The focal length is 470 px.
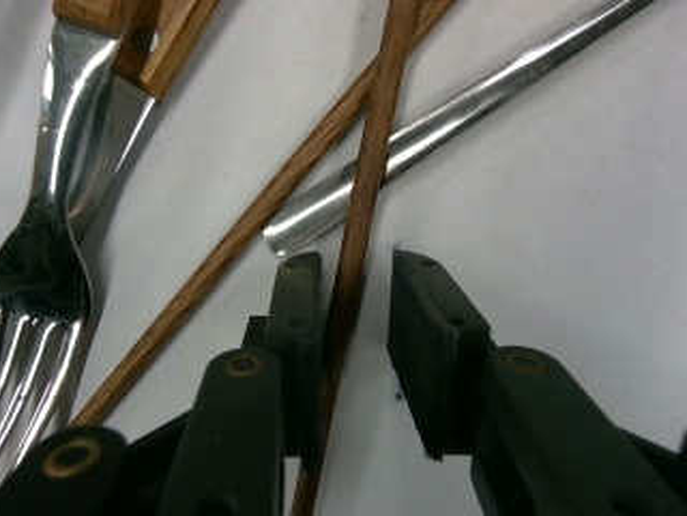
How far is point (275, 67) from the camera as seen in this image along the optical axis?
110 mm

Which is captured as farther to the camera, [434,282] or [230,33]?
[230,33]

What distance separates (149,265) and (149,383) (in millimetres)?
29

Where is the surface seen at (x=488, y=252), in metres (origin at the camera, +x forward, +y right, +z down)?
(0.112, 0.034, -0.001)

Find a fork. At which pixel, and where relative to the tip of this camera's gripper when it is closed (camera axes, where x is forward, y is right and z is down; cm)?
(33,280), offset (-1.2, -7.4, -0.2)

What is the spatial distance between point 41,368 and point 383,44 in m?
0.110

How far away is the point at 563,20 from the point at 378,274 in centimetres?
7.4

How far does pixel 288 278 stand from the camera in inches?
3.38

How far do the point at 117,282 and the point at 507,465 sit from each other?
0.092 metres

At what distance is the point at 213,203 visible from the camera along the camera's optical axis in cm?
11.0

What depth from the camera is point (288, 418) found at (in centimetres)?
7.2

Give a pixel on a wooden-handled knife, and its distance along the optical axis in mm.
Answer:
[153,54], 99 mm

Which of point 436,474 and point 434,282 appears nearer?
point 434,282

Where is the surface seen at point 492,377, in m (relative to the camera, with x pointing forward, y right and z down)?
(0.068, 0.021, 0.017)

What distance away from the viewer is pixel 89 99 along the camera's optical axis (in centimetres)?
9.4

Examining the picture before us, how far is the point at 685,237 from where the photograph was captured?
0.373ft

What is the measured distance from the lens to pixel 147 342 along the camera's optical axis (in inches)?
4.28

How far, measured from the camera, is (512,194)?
0.368 feet
